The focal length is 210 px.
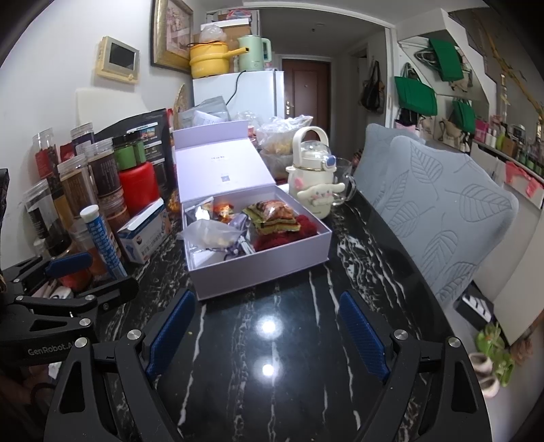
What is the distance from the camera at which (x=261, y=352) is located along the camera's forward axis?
8.57 inches

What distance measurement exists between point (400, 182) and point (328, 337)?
486mm

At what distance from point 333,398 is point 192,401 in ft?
0.50

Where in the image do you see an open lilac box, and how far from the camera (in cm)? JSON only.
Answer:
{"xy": [258, 269], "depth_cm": 29.4}

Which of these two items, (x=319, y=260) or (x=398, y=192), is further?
(x=398, y=192)

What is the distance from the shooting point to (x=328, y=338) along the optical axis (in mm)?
228

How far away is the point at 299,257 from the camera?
1.032ft

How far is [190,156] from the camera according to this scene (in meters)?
0.51

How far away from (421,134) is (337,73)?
2339 mm

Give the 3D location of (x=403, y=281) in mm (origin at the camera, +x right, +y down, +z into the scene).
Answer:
(229, 82, 293)

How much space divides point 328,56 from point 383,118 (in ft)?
7.59

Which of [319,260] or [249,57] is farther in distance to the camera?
[249,57]

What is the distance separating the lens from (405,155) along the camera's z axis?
1.562ft

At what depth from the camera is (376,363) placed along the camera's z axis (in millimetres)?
64

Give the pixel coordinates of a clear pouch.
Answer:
(211, 233)

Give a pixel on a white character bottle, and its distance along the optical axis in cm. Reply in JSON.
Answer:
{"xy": [313, 173], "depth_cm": 38.5}

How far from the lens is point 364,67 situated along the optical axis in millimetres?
1953

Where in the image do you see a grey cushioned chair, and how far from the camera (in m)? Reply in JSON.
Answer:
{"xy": [439, 218], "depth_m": 0.359}

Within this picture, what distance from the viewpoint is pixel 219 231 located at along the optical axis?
32.8cm

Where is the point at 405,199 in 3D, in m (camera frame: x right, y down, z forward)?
(0.373, -0.088, 0.476)

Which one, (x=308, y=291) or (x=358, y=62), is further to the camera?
(x=358, y=62)
